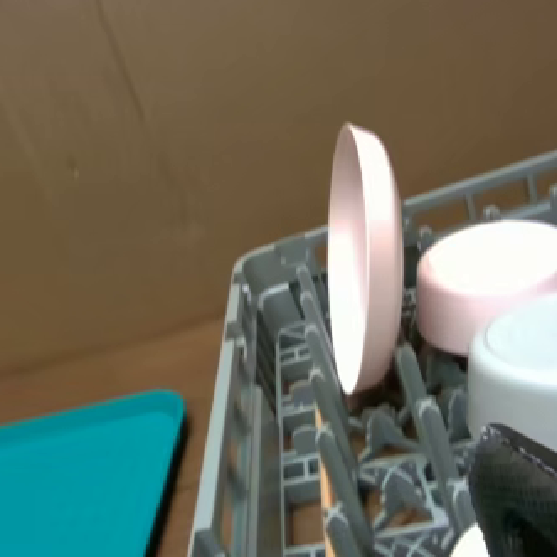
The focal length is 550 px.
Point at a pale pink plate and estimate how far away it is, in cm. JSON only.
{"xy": [369, 228], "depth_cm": 29.6}
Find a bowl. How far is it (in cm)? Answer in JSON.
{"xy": [500, 263], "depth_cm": 35.3}
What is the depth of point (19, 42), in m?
0.577
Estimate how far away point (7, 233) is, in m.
0.665
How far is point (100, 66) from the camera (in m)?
0.574
